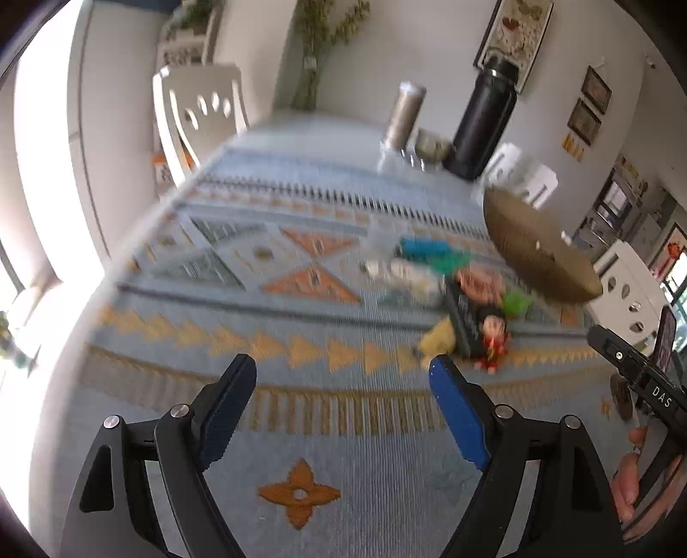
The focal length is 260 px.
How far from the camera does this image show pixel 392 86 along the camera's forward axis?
770 millimetres

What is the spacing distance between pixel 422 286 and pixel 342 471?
0.166m

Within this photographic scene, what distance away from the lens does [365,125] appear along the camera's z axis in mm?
798

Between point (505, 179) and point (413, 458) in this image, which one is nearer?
point (413, 458)

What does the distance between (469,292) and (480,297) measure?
0.015 meters

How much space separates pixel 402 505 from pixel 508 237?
0.314 meters

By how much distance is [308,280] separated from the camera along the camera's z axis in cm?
22.2

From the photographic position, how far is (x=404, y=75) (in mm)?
733

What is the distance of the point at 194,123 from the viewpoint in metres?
0.474

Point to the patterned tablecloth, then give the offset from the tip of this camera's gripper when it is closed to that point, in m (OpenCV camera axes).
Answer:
(215, 309), offset (-0.091, -0.018, 0.047)

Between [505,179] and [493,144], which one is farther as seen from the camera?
[505,179]

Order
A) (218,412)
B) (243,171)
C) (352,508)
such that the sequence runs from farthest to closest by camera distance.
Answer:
(243,171)
(352,508)
(218,412)

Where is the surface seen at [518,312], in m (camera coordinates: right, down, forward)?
(0.203, 0.029, 0.251)

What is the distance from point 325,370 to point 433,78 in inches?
42.91

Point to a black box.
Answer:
(466,320)

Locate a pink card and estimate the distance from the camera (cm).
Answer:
[479,279], 25.7 cm

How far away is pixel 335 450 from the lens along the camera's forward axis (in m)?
0.132

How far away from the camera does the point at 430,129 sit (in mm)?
901

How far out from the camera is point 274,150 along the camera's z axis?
16.65 inches

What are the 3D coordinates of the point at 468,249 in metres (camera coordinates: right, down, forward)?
(0.181, -0.052, 0.339)
